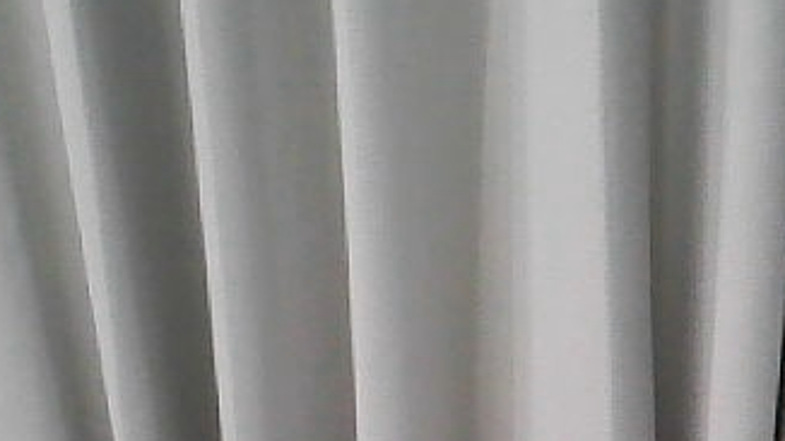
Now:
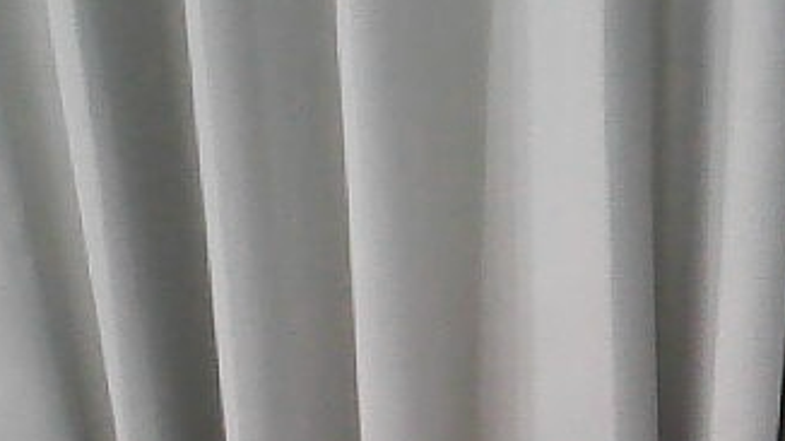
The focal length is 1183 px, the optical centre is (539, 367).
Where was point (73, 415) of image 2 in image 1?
[70, 416]
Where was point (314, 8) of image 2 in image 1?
[310, 8]
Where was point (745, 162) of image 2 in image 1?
[741, 161]
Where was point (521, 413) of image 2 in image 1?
[518, 413]
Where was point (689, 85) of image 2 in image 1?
[686, 85]
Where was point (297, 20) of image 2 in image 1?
[294, 20]
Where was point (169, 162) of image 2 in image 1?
[166, 163]
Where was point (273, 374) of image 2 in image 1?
[270, 374]
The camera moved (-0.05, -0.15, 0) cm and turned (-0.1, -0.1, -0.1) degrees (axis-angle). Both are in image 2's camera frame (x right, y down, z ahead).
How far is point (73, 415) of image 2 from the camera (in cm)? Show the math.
Same point in image 1: (70, 416)
Lens distortion: small
With the camera's turn undone = (70, 416) rotated by (0.1, 0.1, 0.1) degrees = (72, 413)
Shift in y = 413 − 415 = -2 px, too small to triangulate
Estimated depth ≈ 76.4 cm
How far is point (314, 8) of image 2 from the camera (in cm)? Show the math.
Same point in image 1: (310, 8)
Lens distortion: small
With the camera's turn undone = (310, 8) rotated by (0.1, 0.1, 0.1) degrees = (313, 5)
Shift in y = 5 − 8 = -3 px, too small to triangulate
Estimated depth ≈ 67.6 cm
